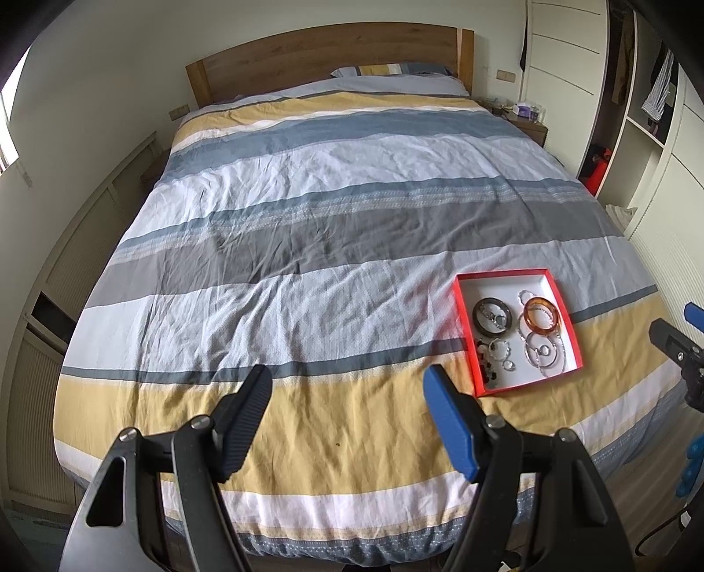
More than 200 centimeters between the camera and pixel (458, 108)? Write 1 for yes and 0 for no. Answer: 0
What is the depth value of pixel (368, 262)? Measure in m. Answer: 0.507 meters
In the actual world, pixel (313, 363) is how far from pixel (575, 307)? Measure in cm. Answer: 51.6 centimeters
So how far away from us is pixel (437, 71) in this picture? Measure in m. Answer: 1.183 meters
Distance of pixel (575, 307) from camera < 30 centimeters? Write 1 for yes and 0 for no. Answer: 0
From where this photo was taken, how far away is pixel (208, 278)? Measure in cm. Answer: 51.8 centimeters
